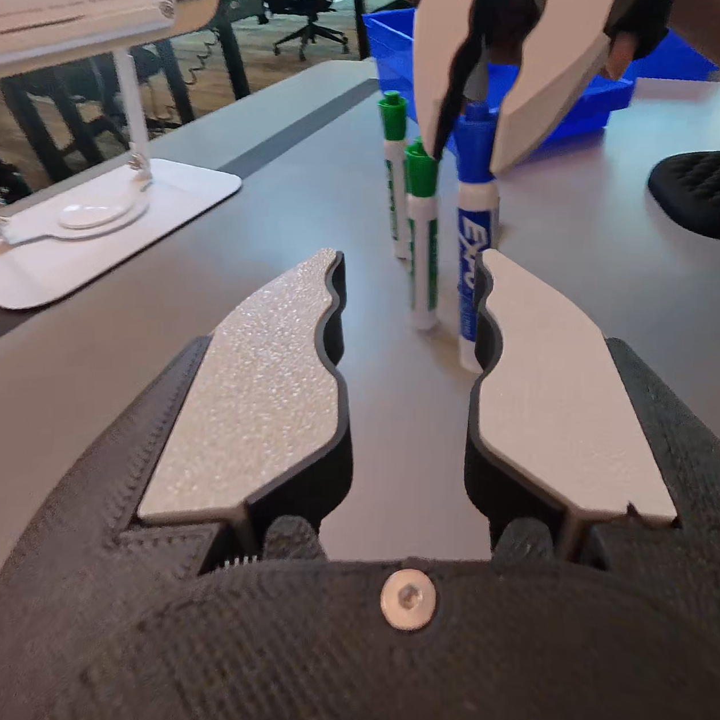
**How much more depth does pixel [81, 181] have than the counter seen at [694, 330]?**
25.4 cm.

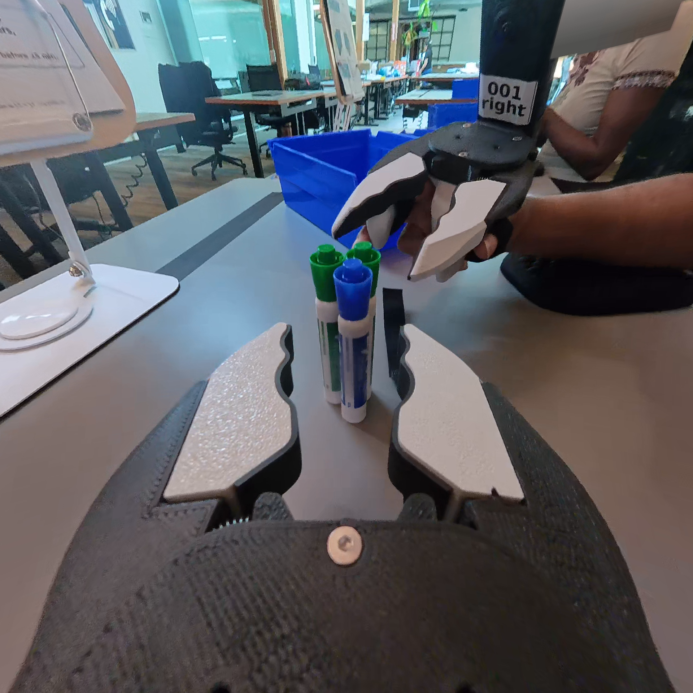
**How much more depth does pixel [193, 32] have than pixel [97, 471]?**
434.9 cm.

